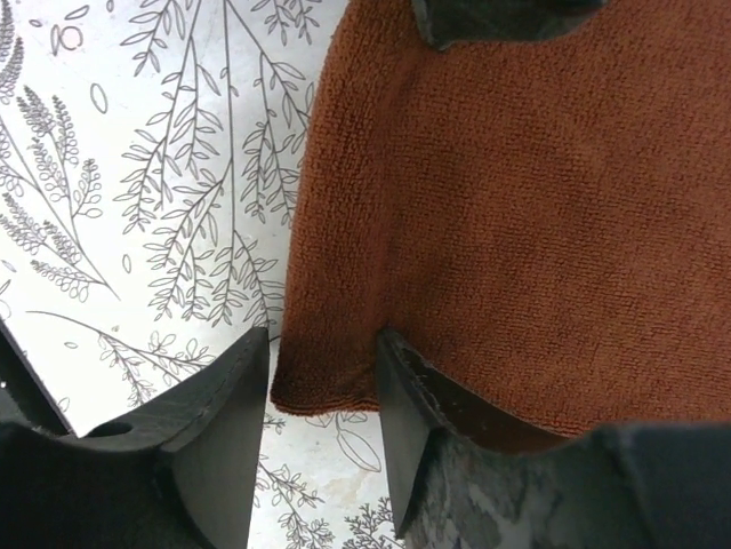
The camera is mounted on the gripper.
Q: What's the distance to pixel [653, 148] from the camera position?
A: Roughly 14.0 centimeters.
Q: What is the distance between the camera and pixel [468, 108]?
A: 13.6 centimeters, roughly.
Q: Length of the straight line joining pixel [297, 352] and pixel [653, 148]?
A: Looks like 11.2 centimeters.
Q: does the camera sit more than 10 centimeters from pixel [300, 222]
(yes/no)
A: Yes.
Q: depth of pixel [55, 273]
A: 14.3 centimeters or so.
